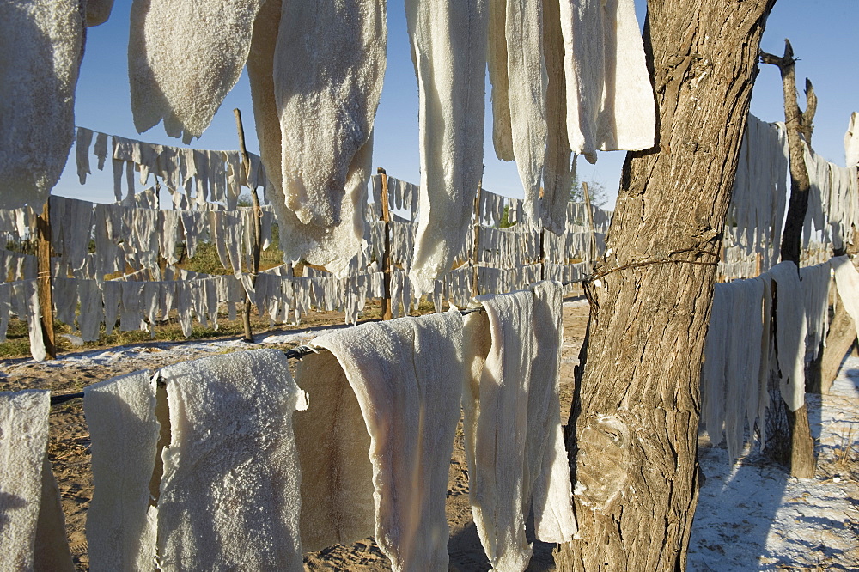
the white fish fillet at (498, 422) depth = 5.2 feet.
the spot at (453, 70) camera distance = 4.2 feet.
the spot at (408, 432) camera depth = 4.5 feet.
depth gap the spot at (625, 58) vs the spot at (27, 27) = 2.4 feet.
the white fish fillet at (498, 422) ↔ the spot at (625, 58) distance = 3.4 feet.
